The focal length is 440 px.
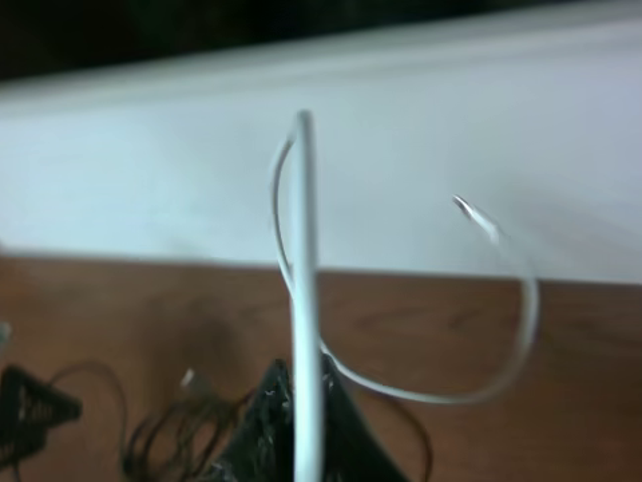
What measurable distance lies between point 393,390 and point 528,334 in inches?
8.01

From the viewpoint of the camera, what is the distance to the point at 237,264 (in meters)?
0.813

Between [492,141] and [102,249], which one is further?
[102,249]

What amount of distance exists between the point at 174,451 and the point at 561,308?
58.1 cm

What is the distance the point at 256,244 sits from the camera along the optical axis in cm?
78.1

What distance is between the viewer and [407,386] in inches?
23.61

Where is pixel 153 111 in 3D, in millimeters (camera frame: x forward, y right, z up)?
(609, -242, 186)

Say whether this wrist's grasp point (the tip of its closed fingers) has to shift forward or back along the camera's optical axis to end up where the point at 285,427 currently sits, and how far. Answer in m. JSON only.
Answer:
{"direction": "back", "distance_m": 0.020}

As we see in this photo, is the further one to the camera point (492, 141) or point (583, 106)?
point (492, 141)

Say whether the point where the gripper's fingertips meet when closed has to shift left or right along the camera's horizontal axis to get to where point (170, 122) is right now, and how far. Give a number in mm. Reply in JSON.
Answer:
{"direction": "left", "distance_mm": 212}

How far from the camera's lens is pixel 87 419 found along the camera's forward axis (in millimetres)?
652

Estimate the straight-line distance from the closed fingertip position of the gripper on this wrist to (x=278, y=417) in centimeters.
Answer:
2.7

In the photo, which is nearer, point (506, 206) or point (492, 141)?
point (492, 141)

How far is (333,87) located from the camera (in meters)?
0.519

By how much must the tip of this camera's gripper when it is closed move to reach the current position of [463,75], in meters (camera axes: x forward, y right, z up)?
(0.381, 0.159, 0.213)

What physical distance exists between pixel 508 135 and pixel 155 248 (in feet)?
2.211

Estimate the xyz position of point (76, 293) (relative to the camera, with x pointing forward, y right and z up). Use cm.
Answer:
(84.5, -49.5, -10.7)

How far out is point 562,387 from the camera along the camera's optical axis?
561 mm

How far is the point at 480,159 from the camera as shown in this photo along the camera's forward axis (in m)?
0.546

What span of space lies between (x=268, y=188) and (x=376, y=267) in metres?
0.229

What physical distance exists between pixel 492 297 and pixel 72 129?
0.708 meters

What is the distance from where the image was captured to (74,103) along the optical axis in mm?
633

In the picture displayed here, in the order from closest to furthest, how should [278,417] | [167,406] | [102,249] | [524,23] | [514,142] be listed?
[278,417], [524,23], [514,142], [167,406], [102,249]

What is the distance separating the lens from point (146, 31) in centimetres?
60.1

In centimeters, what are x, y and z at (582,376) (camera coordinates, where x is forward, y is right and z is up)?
(56.6, 32.8, -17.1)

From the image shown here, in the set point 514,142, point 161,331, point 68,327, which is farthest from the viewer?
point 68,327

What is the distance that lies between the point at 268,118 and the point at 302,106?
0.054 meters
